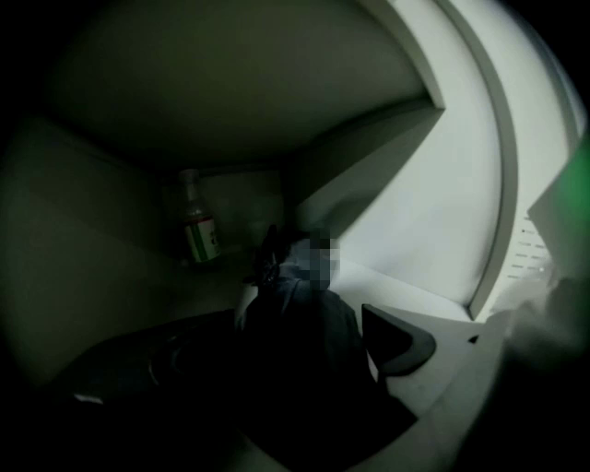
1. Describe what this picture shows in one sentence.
A dim, wide-angle view looks into a pale, box-like compartment with a bottle near the back and dark objects in the foreground.
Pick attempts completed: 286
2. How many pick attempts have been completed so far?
286 pick attempts
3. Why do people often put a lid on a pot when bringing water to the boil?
A lid traps heat, so the water boils sooner.
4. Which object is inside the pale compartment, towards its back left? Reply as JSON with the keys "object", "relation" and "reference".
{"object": "bottle", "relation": "in", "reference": "pale compartment"}
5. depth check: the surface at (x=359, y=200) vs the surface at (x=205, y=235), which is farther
surface at (x=205, y=235)
